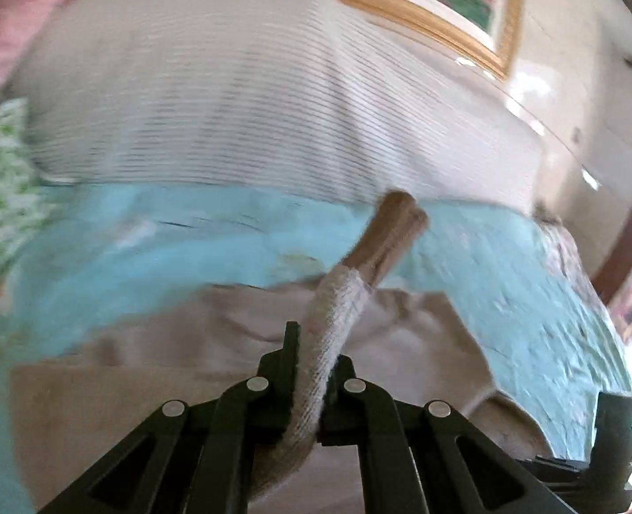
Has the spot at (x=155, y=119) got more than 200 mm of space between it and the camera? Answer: yes
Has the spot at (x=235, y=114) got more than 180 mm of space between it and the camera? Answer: yes
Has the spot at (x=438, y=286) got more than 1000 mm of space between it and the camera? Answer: no
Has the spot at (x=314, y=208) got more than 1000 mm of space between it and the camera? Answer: no
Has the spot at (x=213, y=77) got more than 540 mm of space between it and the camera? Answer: no
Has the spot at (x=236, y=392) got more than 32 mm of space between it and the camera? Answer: yes
